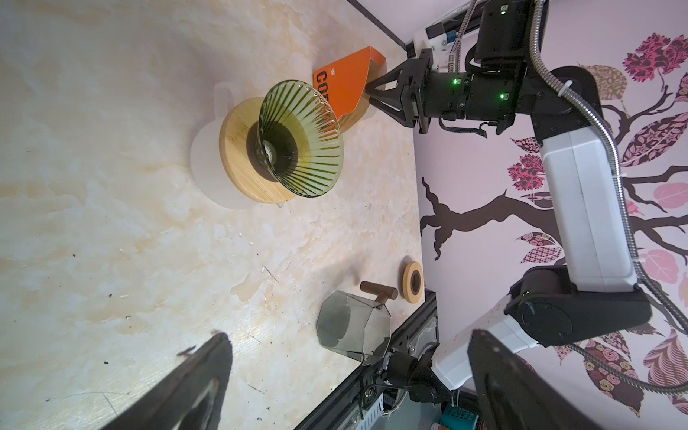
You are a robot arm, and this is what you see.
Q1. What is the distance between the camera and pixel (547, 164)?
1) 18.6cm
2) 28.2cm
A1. 2

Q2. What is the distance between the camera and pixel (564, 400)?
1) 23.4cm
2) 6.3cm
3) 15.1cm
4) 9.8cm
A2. 2

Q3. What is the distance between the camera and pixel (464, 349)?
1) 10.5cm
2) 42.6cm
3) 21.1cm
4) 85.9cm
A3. 2

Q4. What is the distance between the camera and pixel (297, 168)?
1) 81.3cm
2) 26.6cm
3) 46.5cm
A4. 2

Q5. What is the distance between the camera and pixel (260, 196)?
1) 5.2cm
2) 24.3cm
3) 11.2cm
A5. 2

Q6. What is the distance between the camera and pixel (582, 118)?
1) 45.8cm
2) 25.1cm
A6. 2

